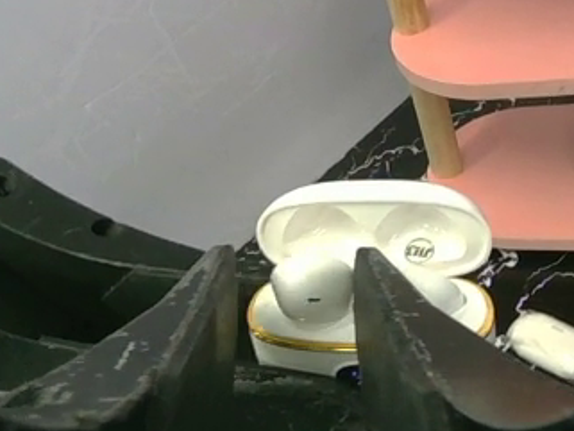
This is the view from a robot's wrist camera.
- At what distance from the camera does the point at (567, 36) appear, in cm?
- The point at (567, 36) sits about 50.2 centimeters away.
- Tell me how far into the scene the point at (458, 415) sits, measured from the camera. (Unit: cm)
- I'd say 6.6 centimeters.
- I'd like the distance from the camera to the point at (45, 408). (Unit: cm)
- Approximately 7.1 centimeters.
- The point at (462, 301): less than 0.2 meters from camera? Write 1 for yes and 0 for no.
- 1
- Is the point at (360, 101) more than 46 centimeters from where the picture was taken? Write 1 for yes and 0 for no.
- 1
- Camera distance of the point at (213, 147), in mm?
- The point at (213, 147) sits about 736 millimeters away.
